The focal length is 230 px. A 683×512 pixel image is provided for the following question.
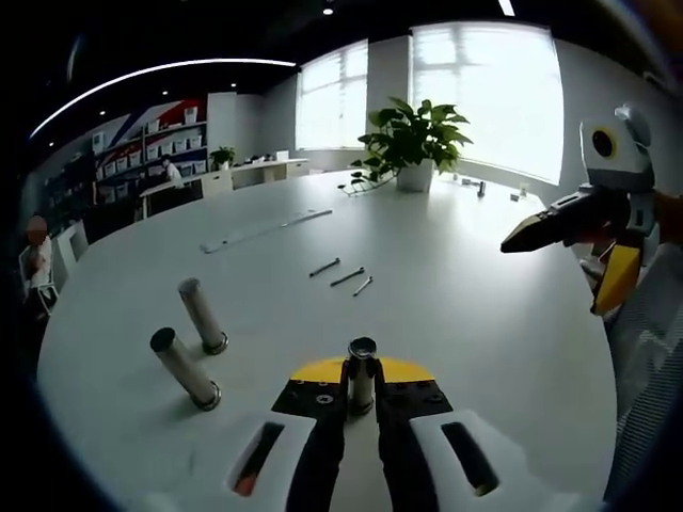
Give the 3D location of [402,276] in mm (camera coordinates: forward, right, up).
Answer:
(275, 58, -21)

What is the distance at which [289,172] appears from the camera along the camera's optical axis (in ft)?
9.844

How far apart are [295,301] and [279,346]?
0.203ft

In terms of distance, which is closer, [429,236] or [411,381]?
[411,381]

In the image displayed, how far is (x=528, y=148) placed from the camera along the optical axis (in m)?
1.531

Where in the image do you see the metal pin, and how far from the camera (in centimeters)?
(362, 376), 10.5 centimeters

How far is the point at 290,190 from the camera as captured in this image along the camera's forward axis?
76.5 centimetres

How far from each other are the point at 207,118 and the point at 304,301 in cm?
542.5

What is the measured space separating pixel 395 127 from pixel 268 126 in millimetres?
4832

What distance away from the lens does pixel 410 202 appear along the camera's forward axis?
2.059 ft

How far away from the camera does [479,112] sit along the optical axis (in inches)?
67.61

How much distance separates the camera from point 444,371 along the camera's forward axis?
0.498 feet

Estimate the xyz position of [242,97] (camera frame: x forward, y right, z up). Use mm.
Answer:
(3769, -2648, 3800)

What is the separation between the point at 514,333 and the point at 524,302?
69 millimetres

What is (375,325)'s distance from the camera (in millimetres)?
199

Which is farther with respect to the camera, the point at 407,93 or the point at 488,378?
the point at 407,93

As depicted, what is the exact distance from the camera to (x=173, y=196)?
274.0 centimetres
